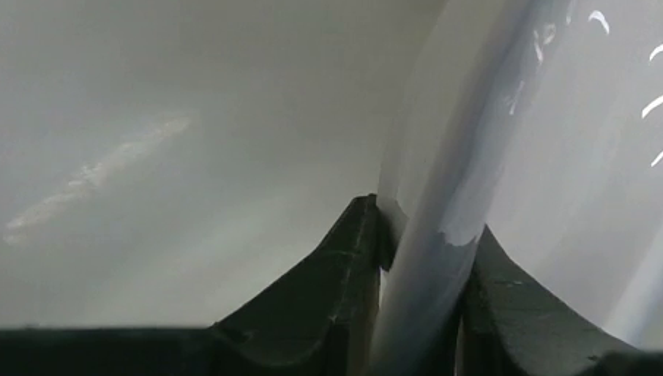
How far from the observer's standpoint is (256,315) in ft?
0.286

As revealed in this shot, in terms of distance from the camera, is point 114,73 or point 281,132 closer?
point 114,73

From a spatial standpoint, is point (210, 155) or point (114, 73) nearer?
point (114, 73)

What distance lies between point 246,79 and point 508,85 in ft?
0.275

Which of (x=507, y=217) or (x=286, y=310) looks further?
(x=507, y=217)

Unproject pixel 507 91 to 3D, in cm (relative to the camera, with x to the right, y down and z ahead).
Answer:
(2.7, -1.5, 9.3)

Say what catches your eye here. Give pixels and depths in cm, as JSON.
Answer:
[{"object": "white dish", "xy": [647, 51], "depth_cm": 17.5}]

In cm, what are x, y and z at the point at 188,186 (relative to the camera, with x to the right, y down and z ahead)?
(-3.7, -0.1, 17.2)

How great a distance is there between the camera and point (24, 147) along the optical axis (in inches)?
5.98

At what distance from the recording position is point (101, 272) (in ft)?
0.585

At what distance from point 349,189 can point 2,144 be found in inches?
3.52

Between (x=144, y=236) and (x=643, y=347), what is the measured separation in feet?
0.571

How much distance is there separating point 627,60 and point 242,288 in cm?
13.4

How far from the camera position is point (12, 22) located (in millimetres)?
136

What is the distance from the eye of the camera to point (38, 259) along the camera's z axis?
6.68 inches

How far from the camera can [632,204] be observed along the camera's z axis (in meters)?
0.201

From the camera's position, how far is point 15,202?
15.9 centimetres

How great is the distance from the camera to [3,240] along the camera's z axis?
163mm
